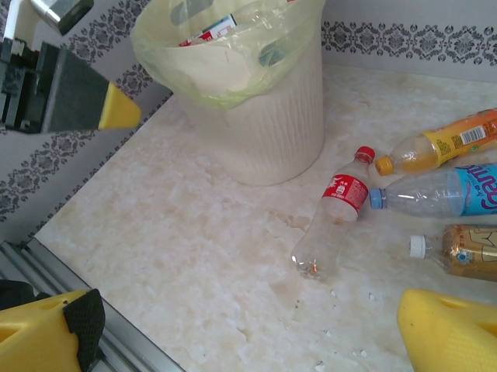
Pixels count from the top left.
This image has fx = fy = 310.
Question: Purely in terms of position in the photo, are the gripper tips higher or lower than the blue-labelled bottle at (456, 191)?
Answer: In the photo, the gripper tips appear lower than the blue-labelled bottle at (456, 191).

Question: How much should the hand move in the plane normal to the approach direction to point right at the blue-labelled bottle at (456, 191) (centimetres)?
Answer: You'd move 27.9 cm right and 10.7 cm down.

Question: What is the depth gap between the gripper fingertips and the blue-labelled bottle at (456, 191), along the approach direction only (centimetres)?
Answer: 29.4 cm along the approach axis.

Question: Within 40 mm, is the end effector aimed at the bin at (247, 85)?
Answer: Yes.

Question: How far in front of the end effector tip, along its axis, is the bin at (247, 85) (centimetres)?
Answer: 32.9 cm.

